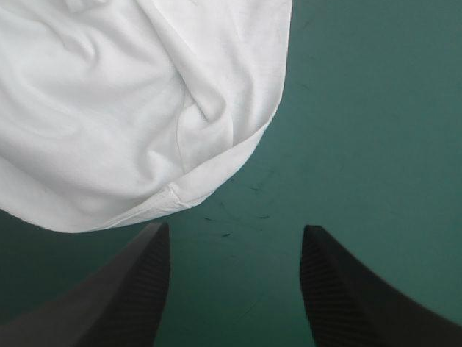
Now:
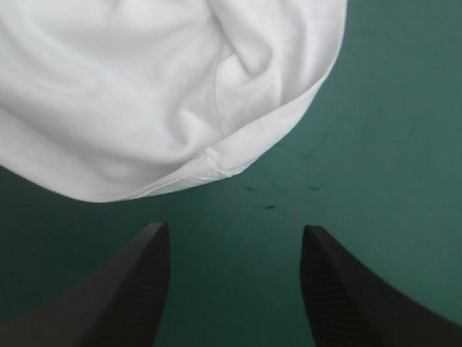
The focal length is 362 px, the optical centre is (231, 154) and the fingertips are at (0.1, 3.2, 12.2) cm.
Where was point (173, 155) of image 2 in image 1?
[140, 189]
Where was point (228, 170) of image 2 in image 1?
[187, 202]
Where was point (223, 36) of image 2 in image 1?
[185, 89]
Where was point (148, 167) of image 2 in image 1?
[118, 200]
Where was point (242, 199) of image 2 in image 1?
[200, 228]
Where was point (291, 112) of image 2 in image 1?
[241, 152]
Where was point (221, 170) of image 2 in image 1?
[181, 202]
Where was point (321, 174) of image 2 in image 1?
[268, 205]
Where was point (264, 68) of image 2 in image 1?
[218, 115]
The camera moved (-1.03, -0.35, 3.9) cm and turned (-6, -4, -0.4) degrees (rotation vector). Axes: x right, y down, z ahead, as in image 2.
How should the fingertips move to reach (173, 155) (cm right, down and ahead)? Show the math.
Same point in image 1: (140, 189)
Lens distortion: small
Without the rotation = (140, 189) rotated by (6, 4, 0.4) degrees = (167, 150)
Shift in x = 167 − 173 = -6 px, too small to triangulate
Depth by eye ≈ 21.2 cm
Right of the camera = (x − centre x) × depth / focal length = (173 − 231) × 21.2 / 362 = -3.4 cm
Down from the camera = (y − centre y) × depth / focal length = (155 − 154) × 21.2 / 362 = 0.1 cm
Offset = (right, down, depth) − fingertips = (-3.4, 0.1, 21.2) − (0.1, 3.2, 12.2) = (-3.5, -3.1, 9.0) cm
Would the fingertips close on that exact spot? no
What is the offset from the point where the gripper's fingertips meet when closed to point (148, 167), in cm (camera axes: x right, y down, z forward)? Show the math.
Same point in image 1: (118, 200)
Lens distortion: small
Without the rotation = (118, 200) rotated by (6, 4, 0.4) degrees = (146, 161)
Shift in y = 161 − 167 = -6 px, too small to triangulate
Depth by eye ≈ 21.5 cm
Right of the camera = (x − centre x) × depth / focal length = (148 − 231) × 21.5 / 362 = -4.9 cm
Down from the camera = (y − centre y) × depth / focal length = (167 − 154) × 21.5 / 362 = 0.8 cm
Offset = (right, down, depth) − fingertips = (-4.9, 0.8, 21.5) − (0.1, 3.2, 12.2) = (-5.0, -2.4, 9.3) cm
Would the fingertips close on that exact spot? no
